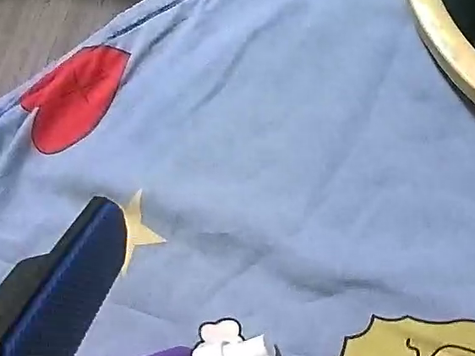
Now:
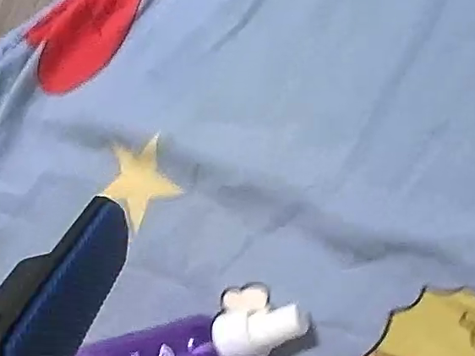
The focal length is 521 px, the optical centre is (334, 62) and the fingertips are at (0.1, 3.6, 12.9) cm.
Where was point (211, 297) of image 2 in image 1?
[190, 331]
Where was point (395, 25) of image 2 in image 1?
[346, 91]
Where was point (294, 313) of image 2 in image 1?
[262, 343]
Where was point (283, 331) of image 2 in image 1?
out of view
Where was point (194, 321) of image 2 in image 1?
[176, 352]
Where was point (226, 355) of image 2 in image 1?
out of view
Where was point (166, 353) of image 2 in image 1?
out of view
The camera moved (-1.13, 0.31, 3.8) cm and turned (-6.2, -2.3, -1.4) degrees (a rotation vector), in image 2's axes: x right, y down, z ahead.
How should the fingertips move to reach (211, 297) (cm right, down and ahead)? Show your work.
In image 1: (190, 331)
Lens distortion: too large to triangulate
Estimated depth ≈ 22.2 cm
Right of the camera ≈ -5.8 cm
Down from the camera ≈ 11.1 cm
Offset = (right, down, depth) − fingertips = (-5.8, 11.1, 22.2) − (0.1, 3.6, 12.9) = (-5.9, 7.5, 9.3) cm
Between the fingers? no
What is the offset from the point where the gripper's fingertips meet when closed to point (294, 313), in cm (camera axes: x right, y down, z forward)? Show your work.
In image 1: (262, 343)
Lens distortion: too large to triangulate
Estimated depth ≈ 19.4 cm
Right of the camera ≈ -1.6 cm
Down from the camera ≈ 10.2 cm
Offset = (right, down, depth) − fingertips = (-1.6, 10.2, 19.4) − (0.1, 3.6, 12.9) = (-1.7, 6.6, 6.5) cm
Between the fingers? no
